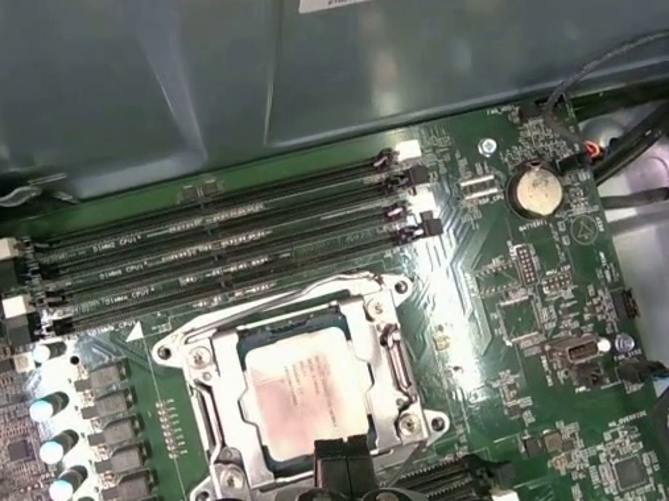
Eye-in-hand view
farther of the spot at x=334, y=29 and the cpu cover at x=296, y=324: the cpu cover at x=296, y=324
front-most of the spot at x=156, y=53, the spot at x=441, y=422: the spot at x=156, y=53
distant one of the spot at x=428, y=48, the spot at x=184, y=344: the spot at x=184, y=344
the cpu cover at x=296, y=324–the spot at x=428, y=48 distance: 10.7 cm
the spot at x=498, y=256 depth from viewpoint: 21.8 cm
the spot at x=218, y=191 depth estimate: 19.9 cm
